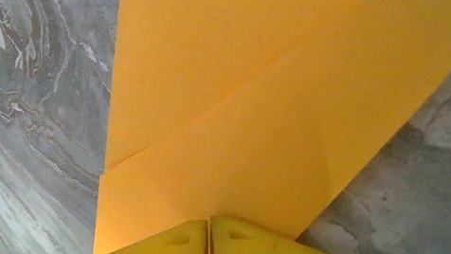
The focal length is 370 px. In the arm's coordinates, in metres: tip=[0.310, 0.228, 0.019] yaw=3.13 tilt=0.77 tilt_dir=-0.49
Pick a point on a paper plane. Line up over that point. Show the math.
Paper plane: at (233, 106)
Where the gripper would land: (219, 230)
Error right in the picture ≈ 0.010 m
Error up in the picture ≈ 0.034 m
Picture right, in the arm's axes = (cos(yaw), sin(yaw)) = (cos(3.13), sin(3.13)) = (-1.000, 0.012)
Picture up, in the arm's axes = (-sin(yaw), cos(yaw)) = (-0.012, -1.000)
Move = error right × picture right + error up × picture up = 0.010 × (-1.000, 0.012) + 0.034 × (-0.012, -1.000) = (-0.010, -0.034) m
New position = tip + move = (0.310, 0.228) + (-0.010, -0.034) = (0.300, 0.194) m
Length of the move = √((-0.010)² + (-0.034)²) = 0.035 m
Lined up before moving (within 0.02 m)? 0.035 ≥ 0.02, so no
